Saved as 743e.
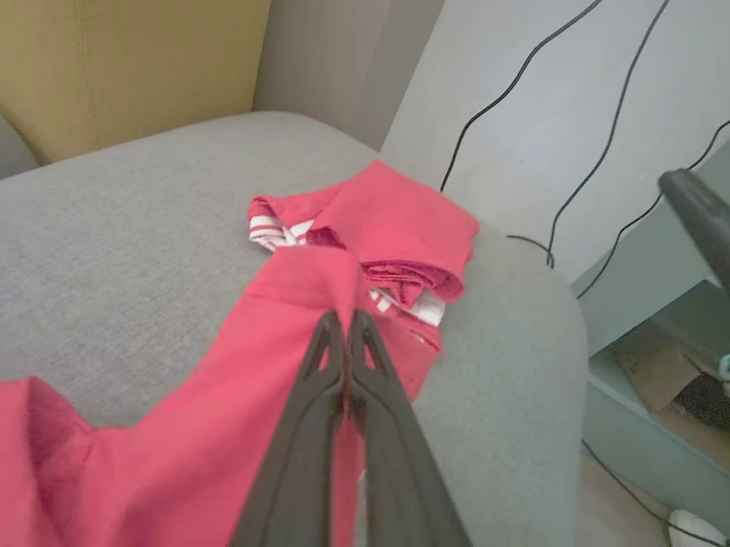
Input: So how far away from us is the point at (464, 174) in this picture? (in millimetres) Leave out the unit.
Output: 820
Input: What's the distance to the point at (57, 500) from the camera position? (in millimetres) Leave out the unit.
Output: 142
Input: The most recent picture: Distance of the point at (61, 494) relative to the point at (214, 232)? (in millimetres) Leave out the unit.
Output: 218
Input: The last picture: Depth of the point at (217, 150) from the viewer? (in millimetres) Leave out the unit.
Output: 391
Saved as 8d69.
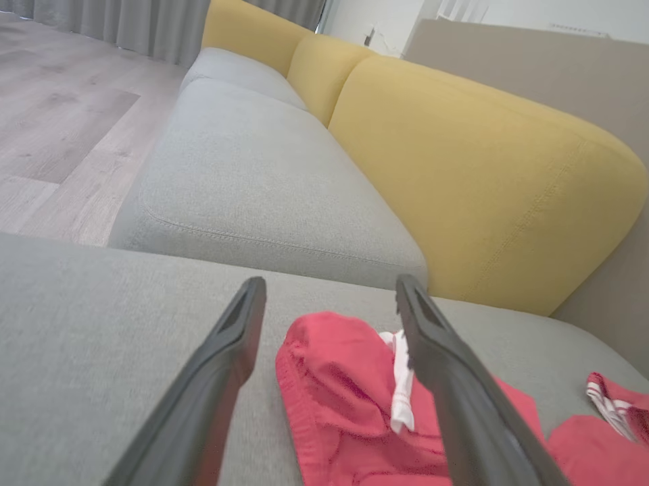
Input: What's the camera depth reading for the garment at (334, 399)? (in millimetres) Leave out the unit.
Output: 212
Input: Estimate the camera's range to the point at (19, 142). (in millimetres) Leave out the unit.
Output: 1100
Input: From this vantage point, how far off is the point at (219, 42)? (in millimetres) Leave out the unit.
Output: 2386
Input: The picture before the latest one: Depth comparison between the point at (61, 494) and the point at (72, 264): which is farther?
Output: point at (72, 264)
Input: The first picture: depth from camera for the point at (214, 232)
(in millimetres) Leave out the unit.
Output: 317
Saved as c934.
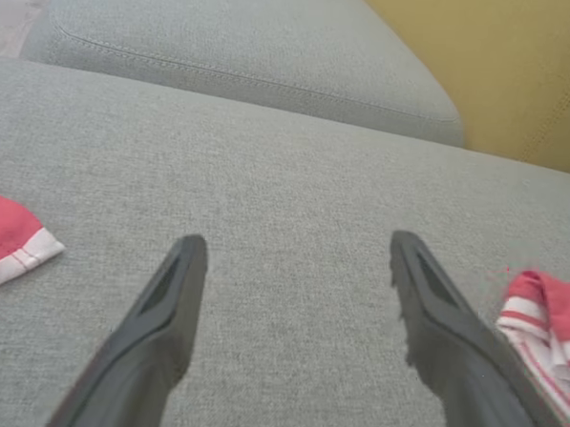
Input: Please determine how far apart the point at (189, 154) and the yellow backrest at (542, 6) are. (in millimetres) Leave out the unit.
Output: 560
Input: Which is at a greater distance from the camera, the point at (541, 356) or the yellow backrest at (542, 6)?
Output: yellow backrest at (542, 6)
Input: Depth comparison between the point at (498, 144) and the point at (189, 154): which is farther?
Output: point at (498, 144)
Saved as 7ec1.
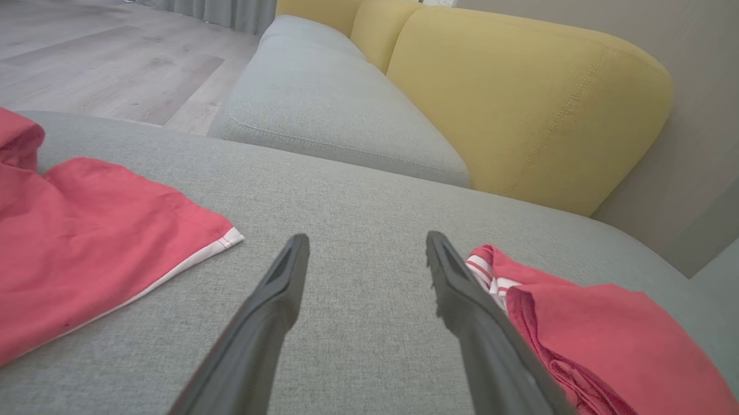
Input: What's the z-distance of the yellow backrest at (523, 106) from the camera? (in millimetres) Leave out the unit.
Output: 641
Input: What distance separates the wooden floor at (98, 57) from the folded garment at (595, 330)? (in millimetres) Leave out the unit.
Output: 2080
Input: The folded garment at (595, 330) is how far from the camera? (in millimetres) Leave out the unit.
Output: 220
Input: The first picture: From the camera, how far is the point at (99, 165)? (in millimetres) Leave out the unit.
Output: 332
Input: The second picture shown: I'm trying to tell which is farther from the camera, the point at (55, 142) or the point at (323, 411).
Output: point at (55, 142)
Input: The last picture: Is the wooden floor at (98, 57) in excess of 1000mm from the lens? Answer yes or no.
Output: Yes.
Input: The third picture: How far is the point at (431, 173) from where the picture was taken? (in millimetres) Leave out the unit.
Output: 358
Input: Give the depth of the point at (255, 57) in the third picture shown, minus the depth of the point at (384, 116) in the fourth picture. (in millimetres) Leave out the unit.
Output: -168
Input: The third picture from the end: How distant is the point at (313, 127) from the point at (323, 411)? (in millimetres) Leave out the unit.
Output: 1093
